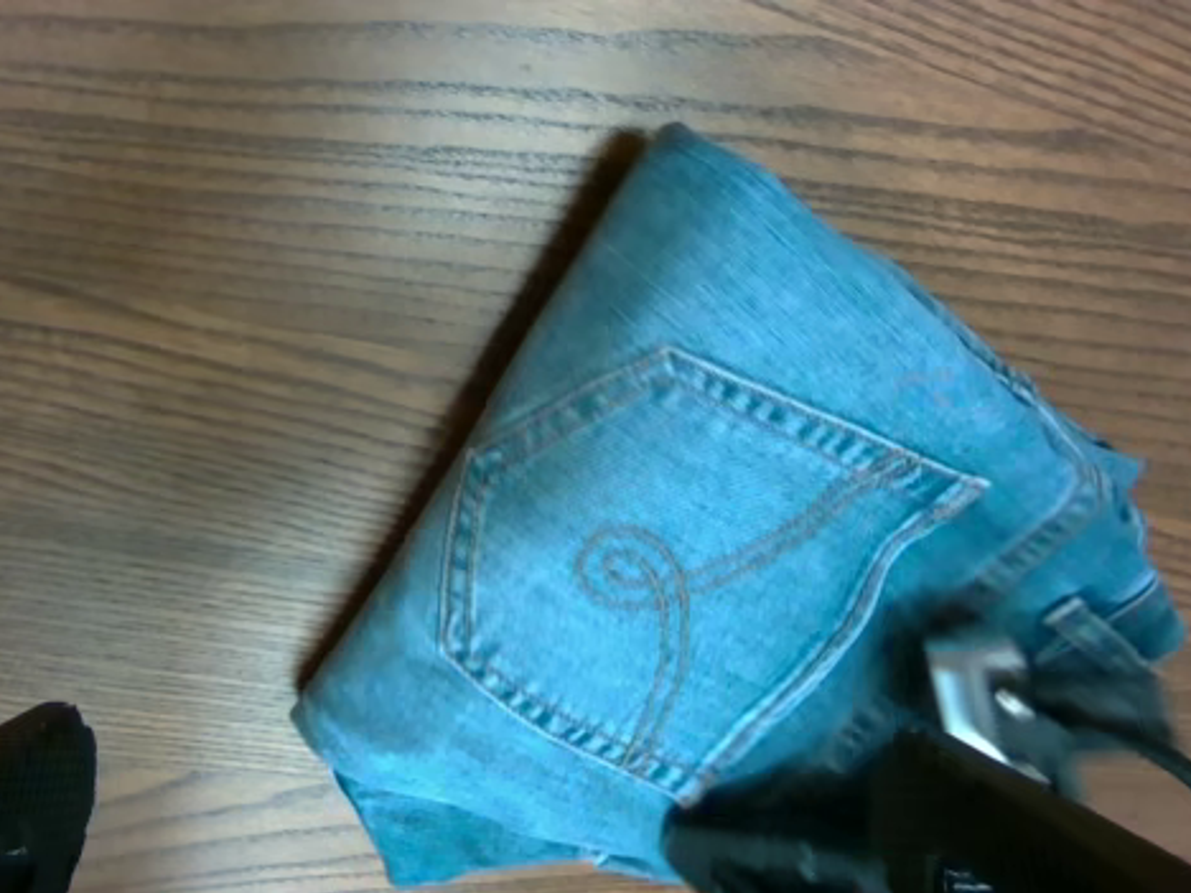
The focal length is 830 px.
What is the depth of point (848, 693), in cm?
26.3
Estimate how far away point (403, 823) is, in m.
0.288
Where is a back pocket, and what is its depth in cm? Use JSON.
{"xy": [685, 517], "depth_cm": 22.9}
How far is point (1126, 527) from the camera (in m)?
0.249
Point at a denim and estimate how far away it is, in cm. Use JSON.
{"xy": [767, 474], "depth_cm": 22.8}
